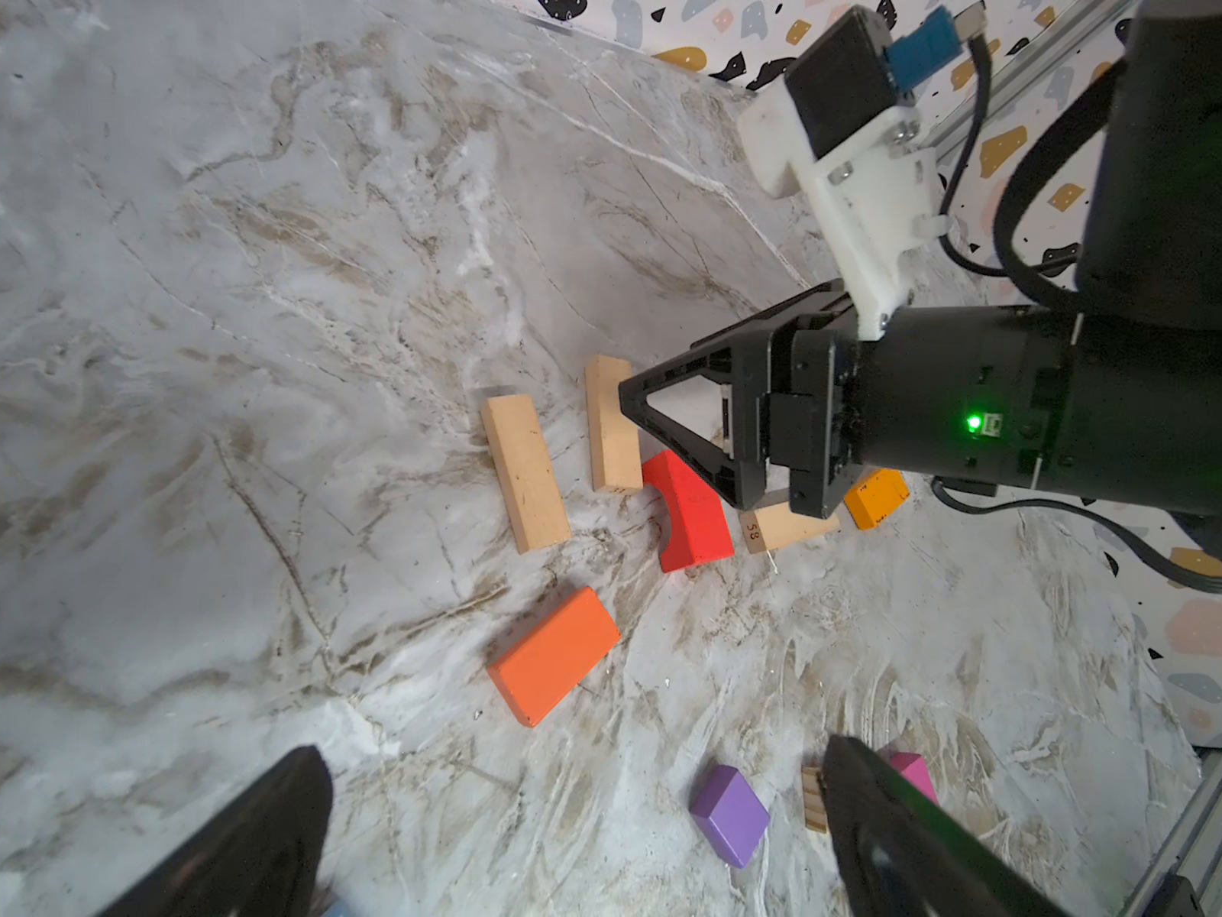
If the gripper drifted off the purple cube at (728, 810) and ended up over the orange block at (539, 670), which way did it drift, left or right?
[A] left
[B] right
A

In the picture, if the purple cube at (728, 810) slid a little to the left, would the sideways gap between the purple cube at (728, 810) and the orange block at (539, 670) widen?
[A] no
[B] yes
A

